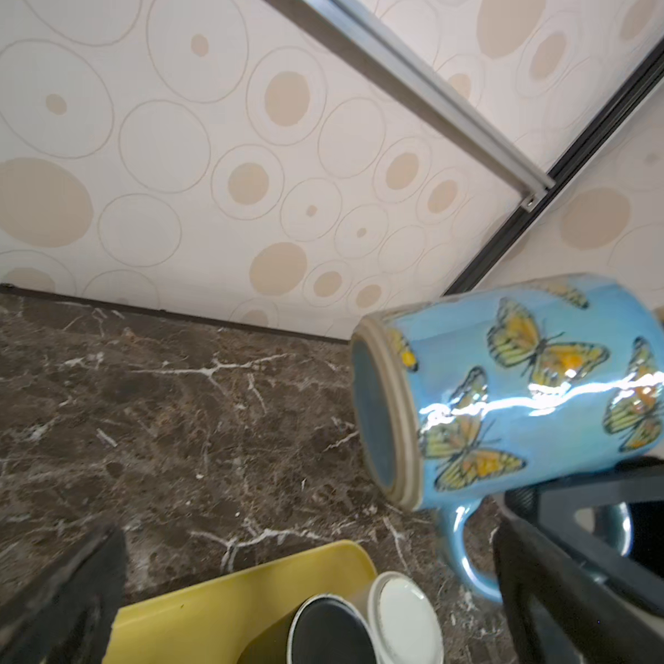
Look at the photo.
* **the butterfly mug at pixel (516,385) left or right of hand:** right
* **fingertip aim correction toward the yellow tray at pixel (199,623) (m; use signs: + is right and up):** [-0.093, -0.264]
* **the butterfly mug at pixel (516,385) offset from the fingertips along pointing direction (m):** 0.053
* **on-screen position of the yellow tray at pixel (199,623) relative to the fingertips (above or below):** below
